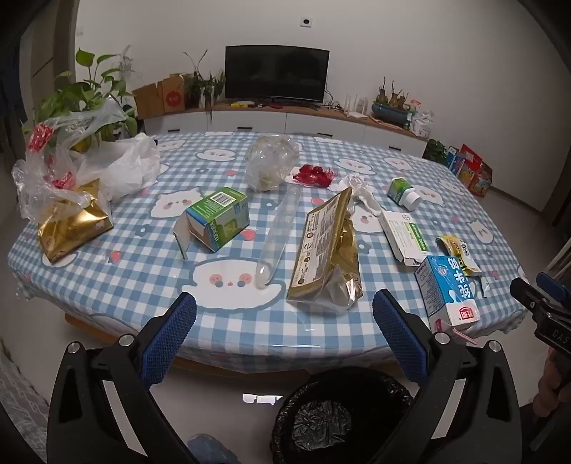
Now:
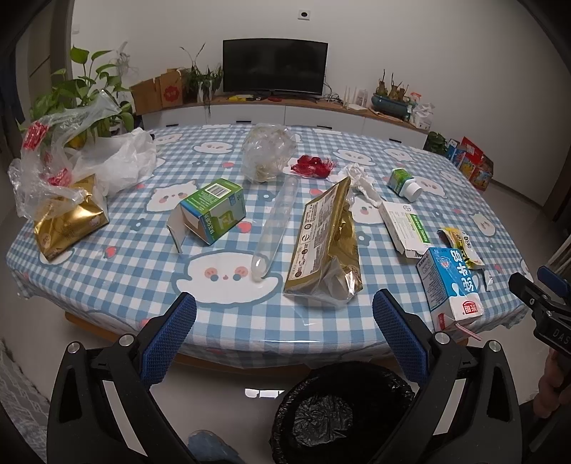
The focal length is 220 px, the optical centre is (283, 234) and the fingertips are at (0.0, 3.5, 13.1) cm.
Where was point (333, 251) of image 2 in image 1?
[335, 259]
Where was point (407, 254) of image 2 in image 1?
[406, 262]
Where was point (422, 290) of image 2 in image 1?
[419, 296]
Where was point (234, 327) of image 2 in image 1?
[238, 331]
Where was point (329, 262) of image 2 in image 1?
[331, 270]
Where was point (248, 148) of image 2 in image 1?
[252, 157]
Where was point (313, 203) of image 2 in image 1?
[315, 212]
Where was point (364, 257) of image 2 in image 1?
[364, 265]
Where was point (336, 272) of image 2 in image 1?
[338, 279]
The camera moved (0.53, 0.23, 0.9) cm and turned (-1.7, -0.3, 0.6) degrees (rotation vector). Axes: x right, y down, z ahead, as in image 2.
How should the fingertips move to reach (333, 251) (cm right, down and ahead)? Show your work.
In image 1: (335, 259)
Lens distortion: small
With the camera's turn undone = (335, 259) rotated by (1.7, 0.3, -0.6) degrees = (336, 252)
Disparity in x = 336 - 333 = 3 px, too small to triangulate
Depth ~ 26.1 cm
Right of the camera = (x - centre x) * depth / focal length = (333 - 283) * 26.1 / 220 = 5.9 cm
Down from the camera = (y - centre y) * depth / focal length = (251 - 234) * 26.1 / 220 = 2.0 cm
From the fingertips = (right, down, depth) - fingertips = (5.9, 2.0, 26.1) - (0.0, 3.5, 13.1) = (5.9, -1.5, 13.0) cm
If I closed now, would that point be between the fingertips? no
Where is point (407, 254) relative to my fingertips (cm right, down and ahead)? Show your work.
In image 1: (406, 262)
Lens distortion: too large to triangulate
Depth ~ 26.3 cm
Right of the camera ~ 16.8 cm
Down from the camera ~ 2.7 cm
From the fingertips = (right, down, depth) - fingertips = (16.8, 2.7, 26.3) - (0.0, 3.5, 13.1) = (16.8, -0.8, 13.2) cm
If I closed now, would that point be between the fingertips? no
